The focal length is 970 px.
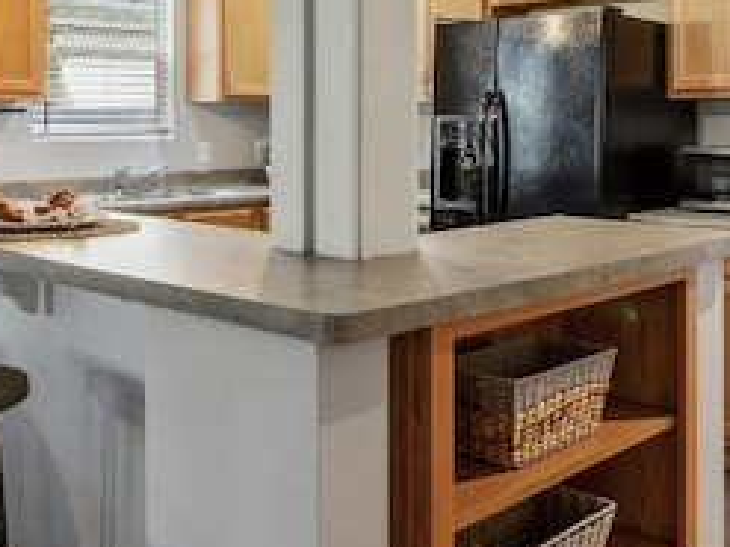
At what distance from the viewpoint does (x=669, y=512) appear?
6.41ft

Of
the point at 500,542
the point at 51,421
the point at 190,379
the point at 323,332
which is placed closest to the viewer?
the point at 323,332

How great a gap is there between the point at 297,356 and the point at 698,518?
41.3 inches

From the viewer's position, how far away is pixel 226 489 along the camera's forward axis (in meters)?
1.48

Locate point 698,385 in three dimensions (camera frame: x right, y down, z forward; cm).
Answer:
(65, 21, 194)

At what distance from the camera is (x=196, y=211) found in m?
4.31

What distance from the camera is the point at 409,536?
4.75ft

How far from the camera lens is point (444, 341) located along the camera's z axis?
1417mm

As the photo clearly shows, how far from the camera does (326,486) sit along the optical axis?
52.9 inches

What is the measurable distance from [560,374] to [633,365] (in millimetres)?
357

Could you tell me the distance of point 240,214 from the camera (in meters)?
4.50

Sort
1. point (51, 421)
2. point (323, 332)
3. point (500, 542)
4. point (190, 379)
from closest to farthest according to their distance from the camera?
point (323, 332) < point (190, 379) < point (500, 542) < point (51, 421)

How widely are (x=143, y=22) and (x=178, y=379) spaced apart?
3.85 meters

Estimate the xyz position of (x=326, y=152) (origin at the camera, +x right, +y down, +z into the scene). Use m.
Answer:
(-0.07, -0.21, 1.68)

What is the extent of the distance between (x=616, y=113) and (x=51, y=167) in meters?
2.69

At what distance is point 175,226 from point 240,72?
280 cm

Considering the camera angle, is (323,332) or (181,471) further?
(181,471)

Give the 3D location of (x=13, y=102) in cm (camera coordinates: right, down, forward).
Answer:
(-163, -80, 446)

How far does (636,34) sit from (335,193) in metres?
2.50

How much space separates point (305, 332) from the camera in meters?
1.26

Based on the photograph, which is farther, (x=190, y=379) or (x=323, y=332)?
(x=190, y=379)

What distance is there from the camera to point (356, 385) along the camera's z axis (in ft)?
4.45

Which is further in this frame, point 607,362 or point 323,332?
point 607,362
